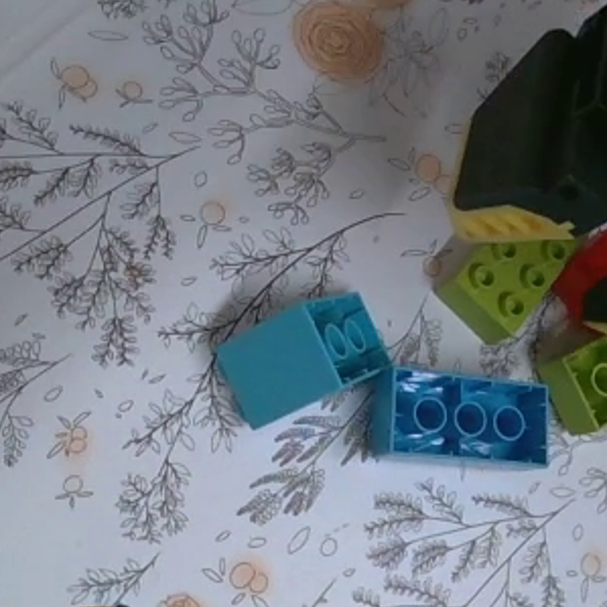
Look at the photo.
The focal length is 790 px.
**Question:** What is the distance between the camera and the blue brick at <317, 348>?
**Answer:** 25.6 centimeters

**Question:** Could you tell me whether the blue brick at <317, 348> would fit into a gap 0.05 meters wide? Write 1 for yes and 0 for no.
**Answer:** 1

